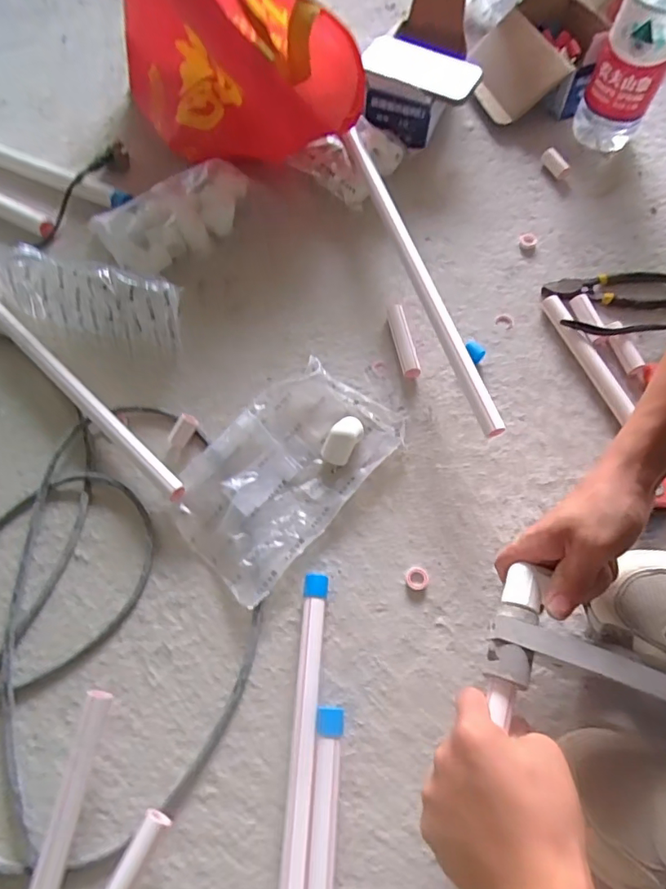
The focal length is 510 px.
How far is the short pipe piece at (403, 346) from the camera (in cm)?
59.7
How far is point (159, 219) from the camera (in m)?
0.647
